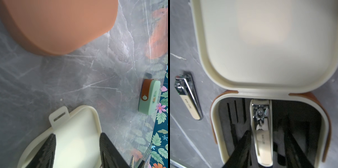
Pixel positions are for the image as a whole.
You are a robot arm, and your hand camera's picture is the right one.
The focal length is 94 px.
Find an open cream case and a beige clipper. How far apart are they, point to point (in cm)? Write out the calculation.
Open cream case: pixel (271, 43), depth ≈ 7.9 cm
Beige clipper: pixel (264, 145), depth ≈ 9.8 cm
Difference across the image ≈ 9.1 cm
Depth difference = 9.8 - 7.9 = 1.9 cm
Distance = √(difference across the image² + depth difference²) = √(9.1² + 1.9²) = 9.3 cm
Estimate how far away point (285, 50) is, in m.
0.080
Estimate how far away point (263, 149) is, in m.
0.099
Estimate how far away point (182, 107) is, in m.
0.123
